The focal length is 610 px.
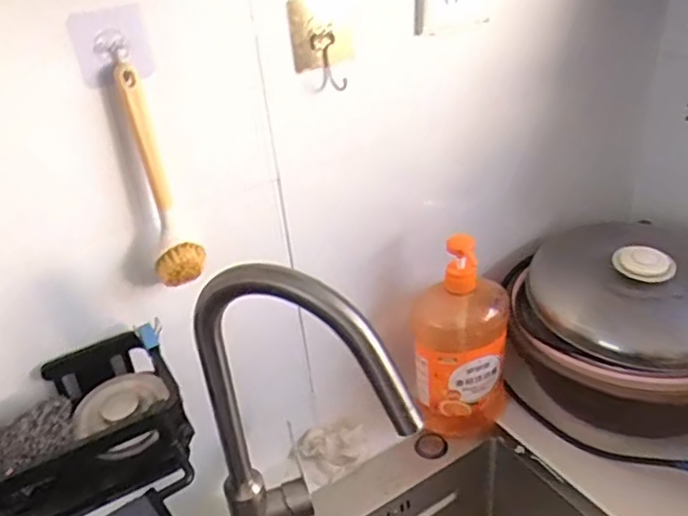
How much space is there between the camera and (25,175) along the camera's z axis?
0.503 metres

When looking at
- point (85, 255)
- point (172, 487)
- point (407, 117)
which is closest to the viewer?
point (172, 487)

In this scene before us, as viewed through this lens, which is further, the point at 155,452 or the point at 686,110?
the point at 686,110

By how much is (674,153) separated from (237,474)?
0.678 m

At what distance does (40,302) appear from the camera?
1.797 ft

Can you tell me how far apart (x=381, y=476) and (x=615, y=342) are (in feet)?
1.061

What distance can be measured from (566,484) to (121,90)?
2.103 feet

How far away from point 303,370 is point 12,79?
486 mm

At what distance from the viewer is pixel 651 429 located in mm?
740

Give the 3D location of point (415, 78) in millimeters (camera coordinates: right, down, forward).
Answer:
(103, -257, 882)

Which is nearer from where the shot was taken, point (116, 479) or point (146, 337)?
point (116, 479)

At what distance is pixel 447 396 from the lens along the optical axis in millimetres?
762

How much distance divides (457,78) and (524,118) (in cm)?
10.8

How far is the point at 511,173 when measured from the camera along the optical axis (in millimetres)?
970

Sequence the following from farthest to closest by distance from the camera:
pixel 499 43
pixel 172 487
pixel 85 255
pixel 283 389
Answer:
pixel 283 389
pixel 499 43
pixel 85 255
pixel 172 487

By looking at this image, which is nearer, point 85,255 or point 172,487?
point 172,487

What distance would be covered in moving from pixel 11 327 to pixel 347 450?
1.417 feet

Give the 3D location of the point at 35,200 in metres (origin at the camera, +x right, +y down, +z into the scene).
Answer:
(-0.258, -0.048, 0.514)

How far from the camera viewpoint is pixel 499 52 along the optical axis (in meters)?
0.730

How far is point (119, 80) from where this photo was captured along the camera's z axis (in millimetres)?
486

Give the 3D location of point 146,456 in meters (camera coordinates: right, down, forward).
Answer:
(-0.165, 0.165, 0.512)

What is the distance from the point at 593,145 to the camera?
2.777 ft

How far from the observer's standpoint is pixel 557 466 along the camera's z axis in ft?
2.451
